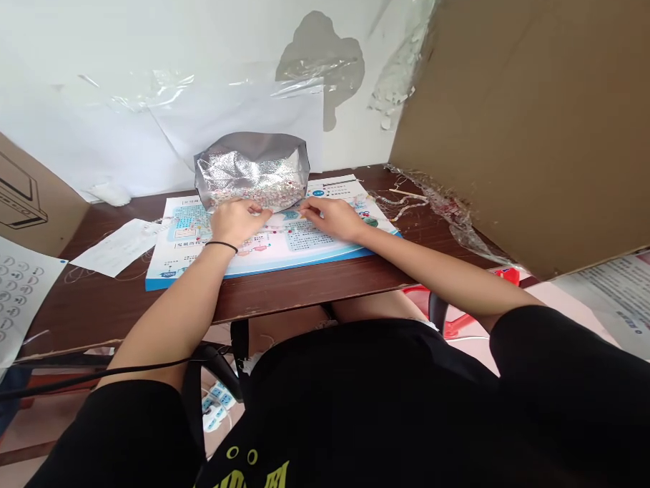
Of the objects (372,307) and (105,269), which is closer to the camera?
(105,269)

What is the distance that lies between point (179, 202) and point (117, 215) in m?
0.158

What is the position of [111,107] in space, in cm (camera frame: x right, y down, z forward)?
(-33.6, -28.4, 34.0)

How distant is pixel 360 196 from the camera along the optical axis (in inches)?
18.84

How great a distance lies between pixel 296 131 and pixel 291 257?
1.068 feet

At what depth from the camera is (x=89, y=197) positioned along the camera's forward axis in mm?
428

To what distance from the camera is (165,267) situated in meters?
0.349

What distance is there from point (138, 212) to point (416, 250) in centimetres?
56.8

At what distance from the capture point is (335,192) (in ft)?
1.629

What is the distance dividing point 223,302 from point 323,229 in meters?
0.204

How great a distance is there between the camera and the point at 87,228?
1.408 ft

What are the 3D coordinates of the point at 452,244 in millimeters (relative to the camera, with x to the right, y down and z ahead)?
(209, 2, 395)

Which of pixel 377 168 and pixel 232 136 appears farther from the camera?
pixel 377 168

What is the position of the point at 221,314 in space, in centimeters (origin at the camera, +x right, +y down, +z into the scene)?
(-14.2, 12.9, 30.1)

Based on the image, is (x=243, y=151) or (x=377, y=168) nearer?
(x=243, y=151)

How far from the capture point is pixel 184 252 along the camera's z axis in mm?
373

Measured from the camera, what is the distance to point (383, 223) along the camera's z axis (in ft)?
1.403

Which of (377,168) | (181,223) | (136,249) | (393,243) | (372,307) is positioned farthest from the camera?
(377,168)

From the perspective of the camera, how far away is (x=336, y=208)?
0.341m

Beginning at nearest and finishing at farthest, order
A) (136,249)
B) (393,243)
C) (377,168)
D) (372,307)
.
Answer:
(393,243) < (136,249) < (372,307) < (377,168)

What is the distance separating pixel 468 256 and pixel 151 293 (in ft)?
1.618

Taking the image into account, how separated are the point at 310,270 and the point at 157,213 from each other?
0.396m

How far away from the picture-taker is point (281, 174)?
0.475 meters
